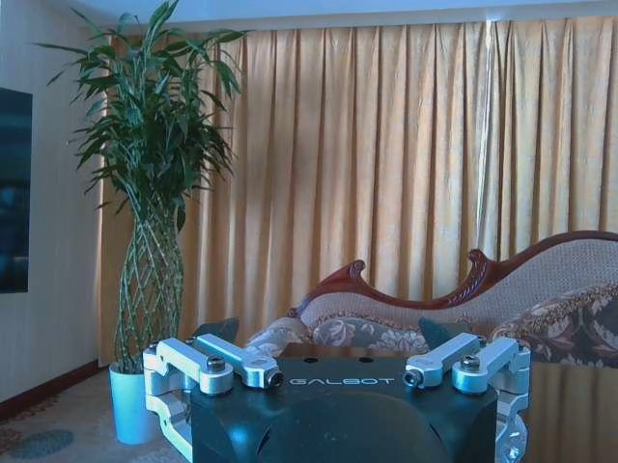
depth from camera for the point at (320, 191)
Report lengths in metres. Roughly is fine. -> 2.45
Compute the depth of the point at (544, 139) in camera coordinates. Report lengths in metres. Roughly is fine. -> 2.27
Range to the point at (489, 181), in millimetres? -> 2285
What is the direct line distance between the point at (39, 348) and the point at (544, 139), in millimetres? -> 3217
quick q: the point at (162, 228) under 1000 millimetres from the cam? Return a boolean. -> False
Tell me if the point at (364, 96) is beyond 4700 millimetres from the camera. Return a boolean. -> False
